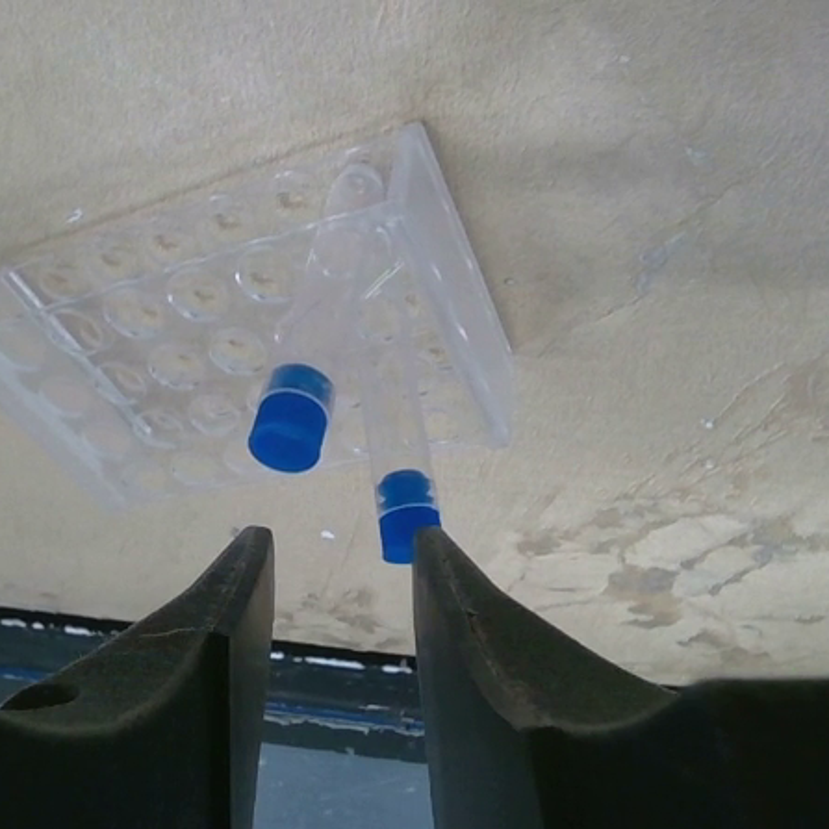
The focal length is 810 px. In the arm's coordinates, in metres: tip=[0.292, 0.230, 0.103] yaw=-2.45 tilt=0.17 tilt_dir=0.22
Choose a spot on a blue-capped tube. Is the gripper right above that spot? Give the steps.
Blue-capped tube: at (297, 420)
Going straight down, the gripper lands at: (392, 285)
Offset right in the image ≈ -0.008 m
Offset up in the image ≈ 0.026 m (measured parallel to the ground, though from here the point appears below the landing spot)
Image right, in the arm's axes = (cos(yaw), sin(yaw)) = (cos(-2.45), sin(-2.45)) = (-0.770, -0.638)
Image up, in the arm's axes = (-sin(yaw), cos(yaw)) = (0.638, -0.770)
Move = offset right × image right + offset up × image up = -0.008 × (-0.770, -0.638) + 0.026 × (0.638, -0.770) = (0.023, -0.015) m
New position = tip + move = (0.292, 0.230) + (0.023, -0.015) = (0.315, 0.215) m
Length of the move = √(0.023² + (-0.015)²) = 0.027 m
Lined up (within 0.02 m)? 0.027 ≥ 0.02, so no
